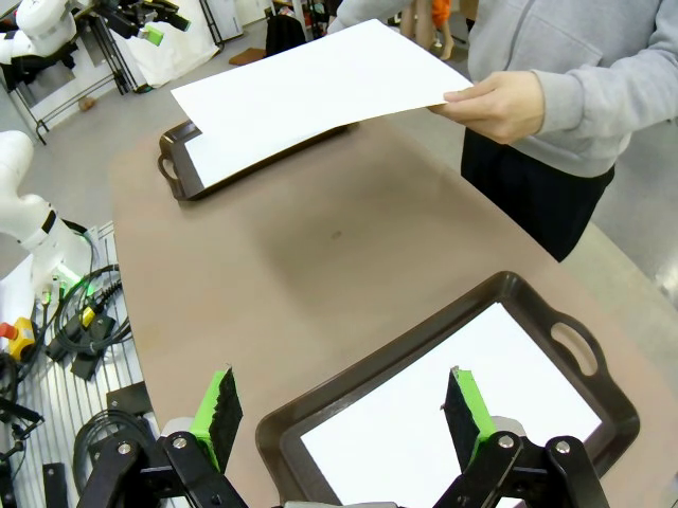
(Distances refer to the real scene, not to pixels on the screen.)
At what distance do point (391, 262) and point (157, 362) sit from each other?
14.61 inches

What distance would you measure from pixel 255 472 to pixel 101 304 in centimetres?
57.0

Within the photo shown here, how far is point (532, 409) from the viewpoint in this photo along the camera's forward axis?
388 millimetres

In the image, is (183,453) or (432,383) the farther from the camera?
(432,383)

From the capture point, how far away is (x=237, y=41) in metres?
3.46

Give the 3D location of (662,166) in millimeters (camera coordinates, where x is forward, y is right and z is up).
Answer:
(1721, 2019, 618)

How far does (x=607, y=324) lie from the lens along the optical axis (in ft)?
1.42

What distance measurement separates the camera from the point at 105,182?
230.0 cm

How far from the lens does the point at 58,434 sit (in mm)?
580

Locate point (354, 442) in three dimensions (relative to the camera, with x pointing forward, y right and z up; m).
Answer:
(0.403, 0.016, -0.203)

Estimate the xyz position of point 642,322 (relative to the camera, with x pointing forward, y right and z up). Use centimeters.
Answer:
(124.3, 127.5, -24.1)

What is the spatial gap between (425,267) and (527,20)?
40.6 cm

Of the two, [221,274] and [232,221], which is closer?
[221,274]

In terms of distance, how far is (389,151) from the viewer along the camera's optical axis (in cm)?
68.3

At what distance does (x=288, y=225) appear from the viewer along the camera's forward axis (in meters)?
0.61

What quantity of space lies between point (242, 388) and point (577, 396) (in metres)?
0.42

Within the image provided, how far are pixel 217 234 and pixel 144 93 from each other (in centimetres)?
337.1

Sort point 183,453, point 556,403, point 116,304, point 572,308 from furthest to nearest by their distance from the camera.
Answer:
point 116,304 > point 572,308 > point 556,403 > point 183,453

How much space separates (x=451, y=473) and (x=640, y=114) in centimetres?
48.0

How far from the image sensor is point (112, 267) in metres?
0.78

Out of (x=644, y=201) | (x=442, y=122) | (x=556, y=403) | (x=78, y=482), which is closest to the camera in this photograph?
(x=556, y=403)

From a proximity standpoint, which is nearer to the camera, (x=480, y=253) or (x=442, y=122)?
(x=480, y=253)

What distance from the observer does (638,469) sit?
1.033 feet
